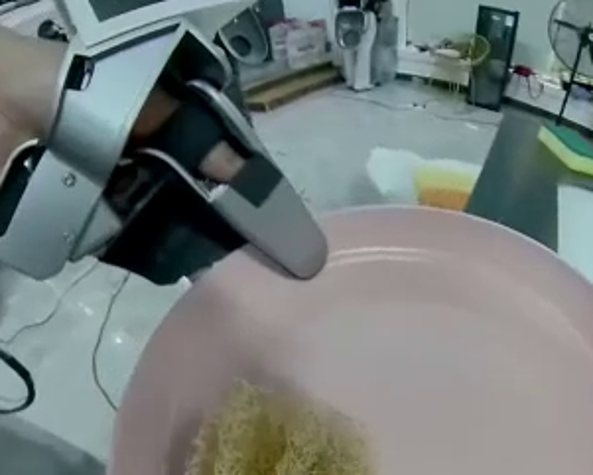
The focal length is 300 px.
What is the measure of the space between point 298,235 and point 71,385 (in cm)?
132.5

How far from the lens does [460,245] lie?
165 millimetres

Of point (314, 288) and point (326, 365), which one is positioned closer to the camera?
point (326, 365)

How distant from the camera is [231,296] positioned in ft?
0.499

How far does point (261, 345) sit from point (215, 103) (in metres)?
0.110

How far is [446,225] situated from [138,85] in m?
0.160

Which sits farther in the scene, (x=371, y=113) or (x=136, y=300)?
(x=371, y=113)

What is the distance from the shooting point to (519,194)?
0.256m

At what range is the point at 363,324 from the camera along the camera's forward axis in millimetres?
150

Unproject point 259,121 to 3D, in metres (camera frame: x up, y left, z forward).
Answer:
(1.059, 0.328, 2.791)

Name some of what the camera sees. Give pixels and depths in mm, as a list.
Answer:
- yellow sponge [268, 450]: 92 mm

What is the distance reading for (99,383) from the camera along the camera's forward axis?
3.049 ft

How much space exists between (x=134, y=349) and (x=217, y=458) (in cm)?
116.7

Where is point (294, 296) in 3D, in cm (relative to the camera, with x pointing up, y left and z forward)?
(-3.1, 0.1, 15.8)

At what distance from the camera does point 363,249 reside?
170mm

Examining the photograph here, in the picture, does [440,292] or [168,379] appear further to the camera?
[440,292]

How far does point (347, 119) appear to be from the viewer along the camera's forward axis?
2.610 meters

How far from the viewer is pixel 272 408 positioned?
106 mm
